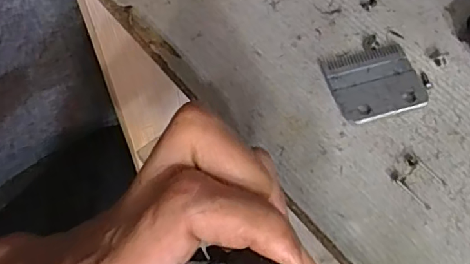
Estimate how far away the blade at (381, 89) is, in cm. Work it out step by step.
Endpoints: (336, 103), (427, 78)
Physical size ≈ 4.9 cm
Apparent size = √((427 − 336)² + (103 − 78)²) = 94 px
Focal length ≈ 510 px
Depth = focal length × physical size / apparent size = 510 × 4.9 / 94 = 26.6 cm
